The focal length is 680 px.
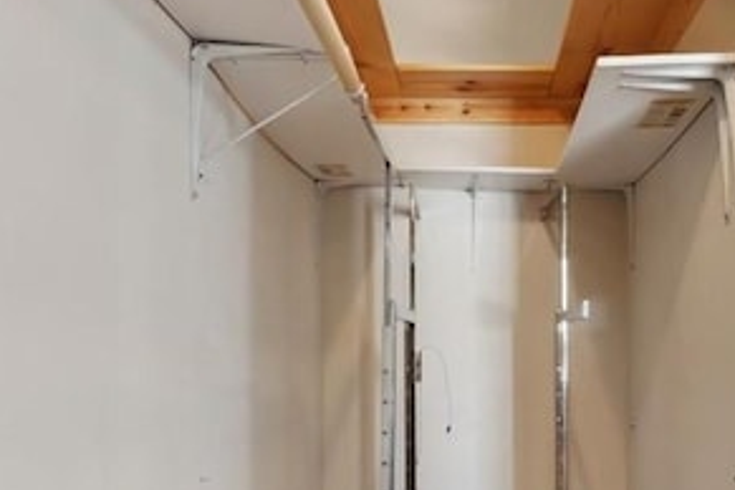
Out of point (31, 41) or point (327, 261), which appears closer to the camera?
point (31, 41)

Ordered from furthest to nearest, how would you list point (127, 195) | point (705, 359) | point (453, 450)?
1. point (453, 450)
2. point (705, 359)
3. point (127, 195)

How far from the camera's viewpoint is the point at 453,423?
292 cm

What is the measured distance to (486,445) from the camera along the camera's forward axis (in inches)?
113

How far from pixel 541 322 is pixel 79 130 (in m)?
2.14

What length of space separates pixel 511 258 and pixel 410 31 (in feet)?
3.58

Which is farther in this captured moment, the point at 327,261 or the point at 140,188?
the point at 327,261

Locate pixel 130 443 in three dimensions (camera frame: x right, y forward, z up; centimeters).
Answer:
(-43, 135, -38)

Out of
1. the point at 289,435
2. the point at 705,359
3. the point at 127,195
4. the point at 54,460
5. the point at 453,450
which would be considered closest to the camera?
the point at 54,460

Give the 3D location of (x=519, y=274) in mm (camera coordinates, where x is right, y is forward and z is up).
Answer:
(684, 2955, -135)

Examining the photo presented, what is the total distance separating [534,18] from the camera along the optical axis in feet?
10.1

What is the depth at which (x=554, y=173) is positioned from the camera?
8.59 ft

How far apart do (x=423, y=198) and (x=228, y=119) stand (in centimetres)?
129

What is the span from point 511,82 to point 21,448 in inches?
90.4

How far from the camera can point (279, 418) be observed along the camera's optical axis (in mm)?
2334

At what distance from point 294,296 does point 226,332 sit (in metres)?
0.74

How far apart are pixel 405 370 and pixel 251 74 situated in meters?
1.26

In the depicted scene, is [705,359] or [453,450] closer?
[705,359]

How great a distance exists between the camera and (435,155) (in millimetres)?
3039

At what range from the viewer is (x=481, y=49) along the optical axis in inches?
122

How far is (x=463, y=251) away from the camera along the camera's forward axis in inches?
118

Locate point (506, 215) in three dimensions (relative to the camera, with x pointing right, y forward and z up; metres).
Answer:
(0.63, 2.99, 0.12)

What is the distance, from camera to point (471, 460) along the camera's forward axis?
2878 millimetres
